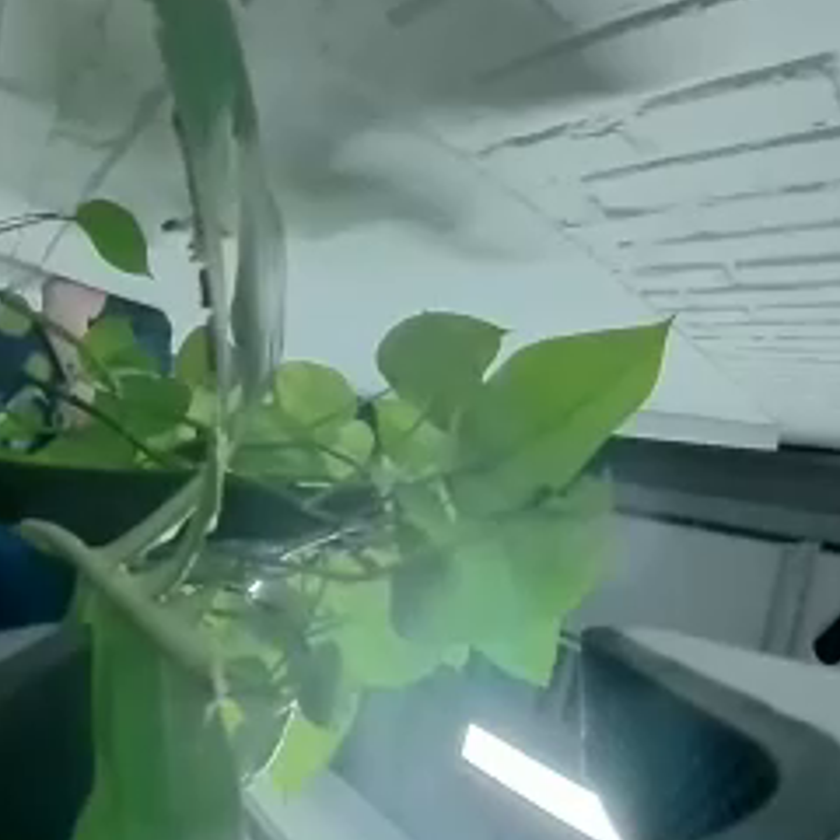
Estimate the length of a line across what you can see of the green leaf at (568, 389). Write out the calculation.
Real size ~ 19.0 cm
Edge pixels: (459, 499), (629, 329)
Size in the image = sqrt((629 - 459)**2 + (499 - 329)**2) = 240 px
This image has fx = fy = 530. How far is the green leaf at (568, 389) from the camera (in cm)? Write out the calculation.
Depth = focal length * real size / size in the image = 530 * 19.0 / 240 = 42.0 cm
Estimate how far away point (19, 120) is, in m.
0.428
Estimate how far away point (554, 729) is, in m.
2.405
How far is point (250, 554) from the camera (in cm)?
49.2
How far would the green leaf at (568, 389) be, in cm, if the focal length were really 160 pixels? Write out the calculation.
Depth = focal length * real size / size in the image = 160 * 19.0 / 240 = 12.7 cm
